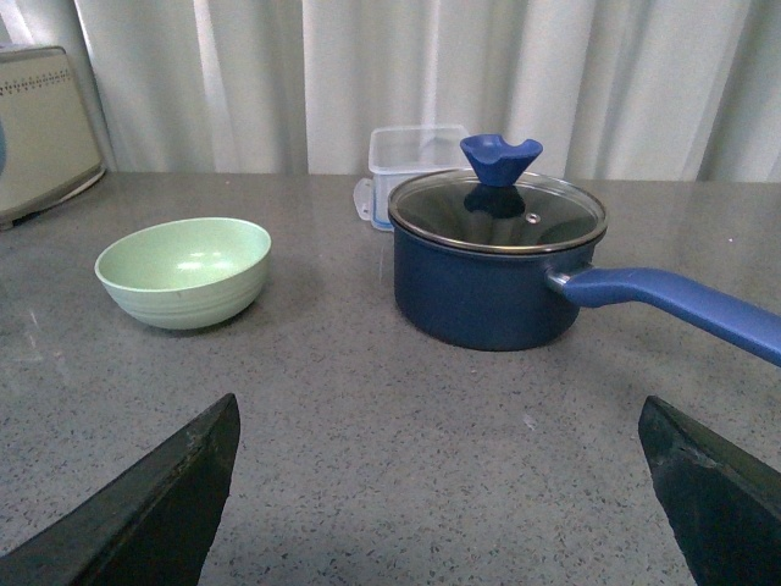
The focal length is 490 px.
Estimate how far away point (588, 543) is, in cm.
23.1
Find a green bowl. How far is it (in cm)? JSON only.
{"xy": [186, 274], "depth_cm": 43.2}
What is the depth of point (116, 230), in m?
0.565
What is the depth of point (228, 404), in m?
0.094
